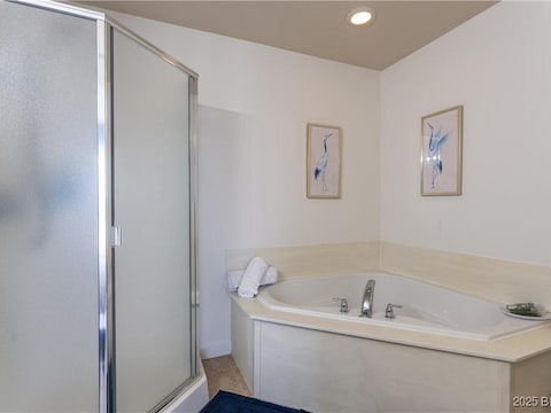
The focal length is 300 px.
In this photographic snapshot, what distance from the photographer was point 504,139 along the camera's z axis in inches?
70.8

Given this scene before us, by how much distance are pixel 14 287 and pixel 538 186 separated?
250 centimetres

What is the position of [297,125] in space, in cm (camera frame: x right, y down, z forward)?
(19, -67, 250)

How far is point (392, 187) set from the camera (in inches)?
105

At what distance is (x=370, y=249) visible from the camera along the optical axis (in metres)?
2.76

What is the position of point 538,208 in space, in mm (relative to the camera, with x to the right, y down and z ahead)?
(1460, 9, 1631)

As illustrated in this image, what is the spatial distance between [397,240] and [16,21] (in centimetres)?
267

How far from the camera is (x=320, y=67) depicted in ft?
8.44

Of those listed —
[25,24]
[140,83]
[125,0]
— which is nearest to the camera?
[25,24]

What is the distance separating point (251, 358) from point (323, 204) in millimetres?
1356

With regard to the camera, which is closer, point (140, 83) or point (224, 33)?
point (140, 83)

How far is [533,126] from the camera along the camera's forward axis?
165 centimetres

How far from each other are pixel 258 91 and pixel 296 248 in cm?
130

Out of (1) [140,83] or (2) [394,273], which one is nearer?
(1) [140,83]

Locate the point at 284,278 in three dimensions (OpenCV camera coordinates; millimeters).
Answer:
(73, 578, 2435)

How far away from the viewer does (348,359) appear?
1.51 metres

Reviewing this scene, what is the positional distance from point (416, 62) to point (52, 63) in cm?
241

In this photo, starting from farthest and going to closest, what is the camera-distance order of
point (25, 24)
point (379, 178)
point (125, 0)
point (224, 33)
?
point (379, 178) > point (224, 33) > point (125, 0) > point (25, 24)

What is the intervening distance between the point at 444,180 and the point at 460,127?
38cm

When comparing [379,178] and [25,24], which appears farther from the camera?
[379,178]

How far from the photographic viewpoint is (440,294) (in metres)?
2.14

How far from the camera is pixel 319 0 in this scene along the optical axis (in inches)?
72.4

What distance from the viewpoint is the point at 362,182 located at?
2.73 m
